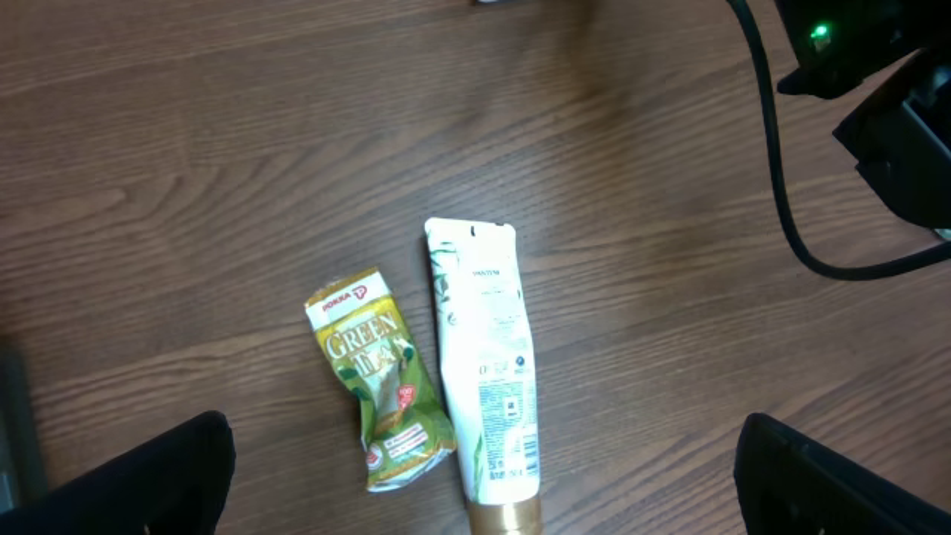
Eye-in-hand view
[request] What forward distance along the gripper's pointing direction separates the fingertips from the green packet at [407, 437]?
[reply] 13.8 cm
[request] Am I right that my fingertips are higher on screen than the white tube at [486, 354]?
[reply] no
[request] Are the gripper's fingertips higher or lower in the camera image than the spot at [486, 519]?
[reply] higher
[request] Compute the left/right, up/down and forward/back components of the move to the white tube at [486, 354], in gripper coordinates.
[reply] 0.6 cm to the right; 11.8 cm down; 19.0 cm forward
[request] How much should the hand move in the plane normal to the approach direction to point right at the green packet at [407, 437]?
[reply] 4.0 cm to the left; 13.9 cm down
